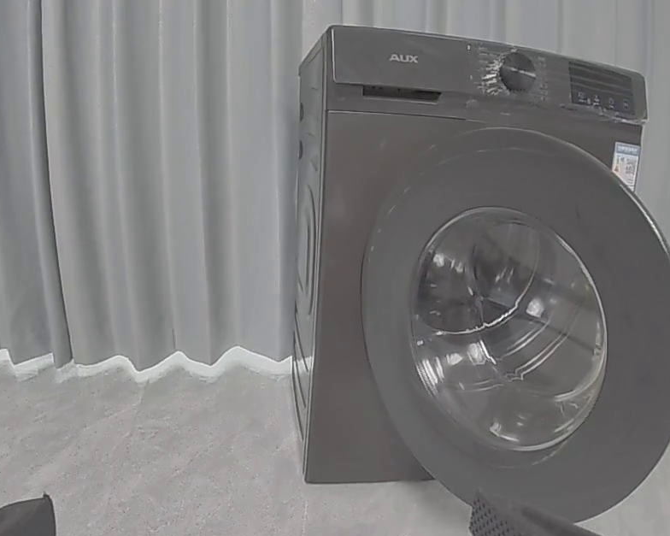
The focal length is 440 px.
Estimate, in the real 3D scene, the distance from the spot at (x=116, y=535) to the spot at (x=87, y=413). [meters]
0.423 metres
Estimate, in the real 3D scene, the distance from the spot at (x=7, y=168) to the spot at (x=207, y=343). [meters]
0.749 metres
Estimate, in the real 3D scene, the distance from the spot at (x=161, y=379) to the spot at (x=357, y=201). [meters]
0.845 metres
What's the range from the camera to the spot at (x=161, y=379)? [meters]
1.188 metres
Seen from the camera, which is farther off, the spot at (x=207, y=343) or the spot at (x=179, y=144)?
The spot at (x=207, y=343)
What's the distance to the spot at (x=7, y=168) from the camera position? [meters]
0.964 metres
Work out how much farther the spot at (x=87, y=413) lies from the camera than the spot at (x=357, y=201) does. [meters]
0.308 metres
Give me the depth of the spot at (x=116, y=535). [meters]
0.664 metres
